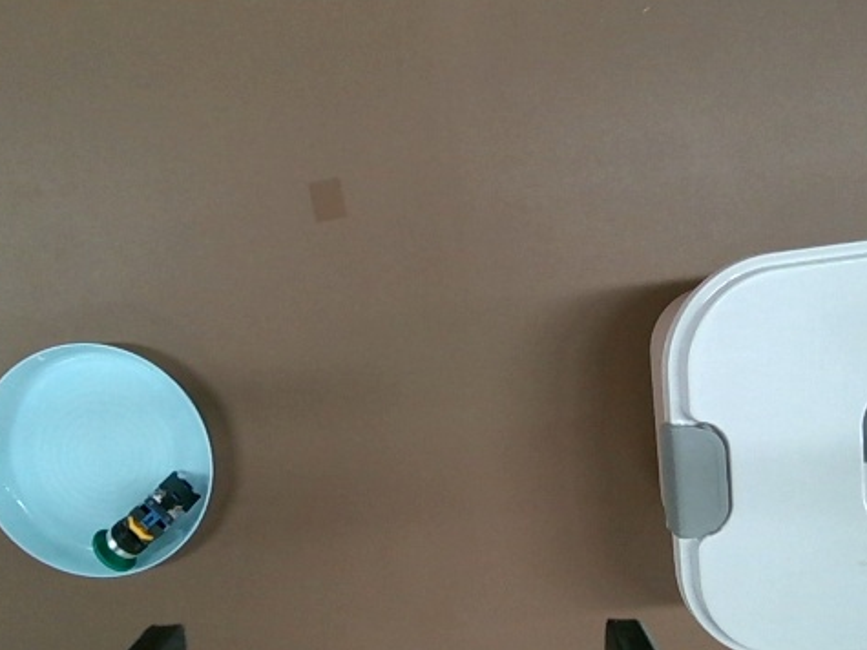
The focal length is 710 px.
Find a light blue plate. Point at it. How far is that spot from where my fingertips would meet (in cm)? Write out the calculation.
Where the fingertips would meet: at (401, 635), depth ≈ 16.4 cm
Light blue plate: at (84, 424), depth ≈ 55.3 cm
Ahead = object depth - fingertip depth = 55.3 - 16.4 = 38.9 cm
Right of the fingertips ≈ -27.3 cm
Down from the fingertips ≈ -1.8 cm
Total distance = sqrt(ahead^2 + right^2 + down^2) = sqrt(38.9^2 + (-27.3)^2 + (-1.8)^2) = 47.6 cm
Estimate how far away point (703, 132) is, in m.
0.512
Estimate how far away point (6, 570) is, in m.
0.574
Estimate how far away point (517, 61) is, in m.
0.508
